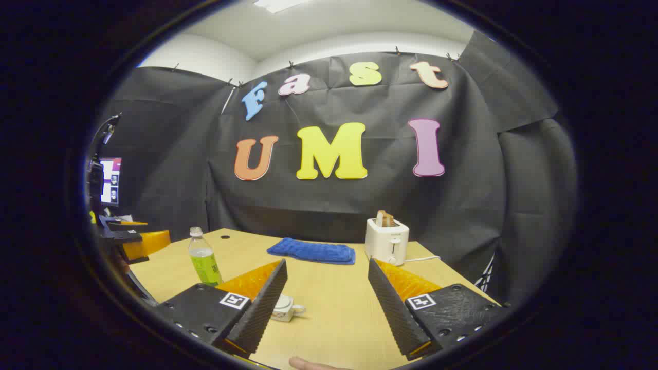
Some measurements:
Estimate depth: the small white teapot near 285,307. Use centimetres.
~24.9 cm.
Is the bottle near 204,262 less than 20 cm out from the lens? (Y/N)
N.
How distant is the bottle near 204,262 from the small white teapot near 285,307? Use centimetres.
~20.0 cm.
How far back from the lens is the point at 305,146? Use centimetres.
~83.0 cm.
